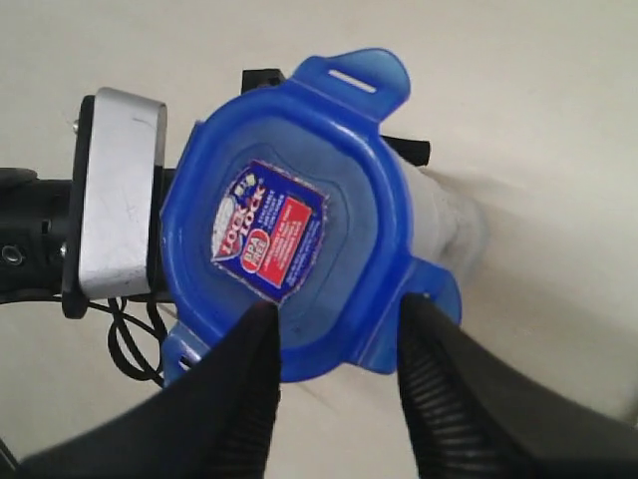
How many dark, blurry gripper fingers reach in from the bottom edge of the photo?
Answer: Two
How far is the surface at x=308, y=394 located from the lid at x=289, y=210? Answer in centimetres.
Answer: 22
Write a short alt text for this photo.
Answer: A robot gripper holds a lidded food container above a pale surface.
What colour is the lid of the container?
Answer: Blue
